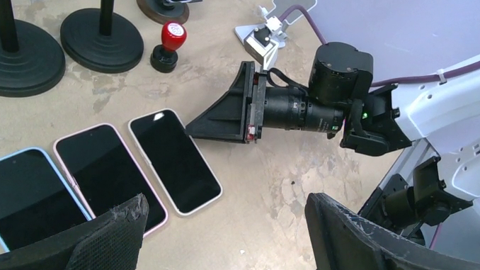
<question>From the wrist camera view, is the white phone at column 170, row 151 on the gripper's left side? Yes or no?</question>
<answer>yes</answer>
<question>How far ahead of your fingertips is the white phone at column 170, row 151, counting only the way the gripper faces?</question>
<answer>about 0.198 metres</answer>
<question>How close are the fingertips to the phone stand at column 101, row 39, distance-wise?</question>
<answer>about 0.392 metres</answer>
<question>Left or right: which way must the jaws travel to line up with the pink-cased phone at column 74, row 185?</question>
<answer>left</answer>
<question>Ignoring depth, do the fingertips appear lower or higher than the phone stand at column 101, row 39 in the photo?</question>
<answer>lower</answer>
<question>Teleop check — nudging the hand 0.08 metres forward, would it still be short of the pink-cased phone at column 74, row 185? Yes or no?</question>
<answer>yes</answer>
